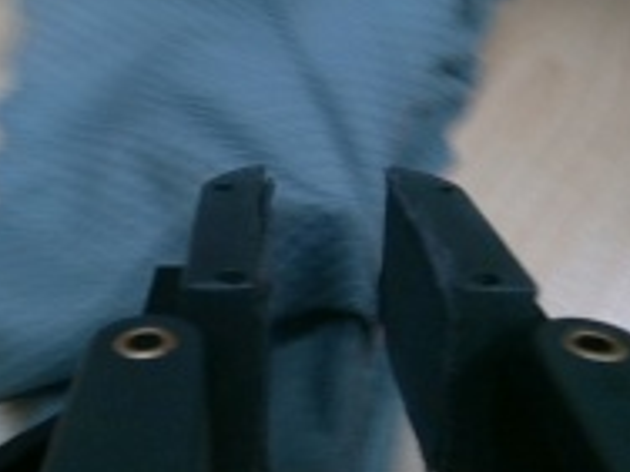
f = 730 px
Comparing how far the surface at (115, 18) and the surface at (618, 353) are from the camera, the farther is the surface at (115, 18).
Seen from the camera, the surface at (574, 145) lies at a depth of 7 in.
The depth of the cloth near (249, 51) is 6 in.
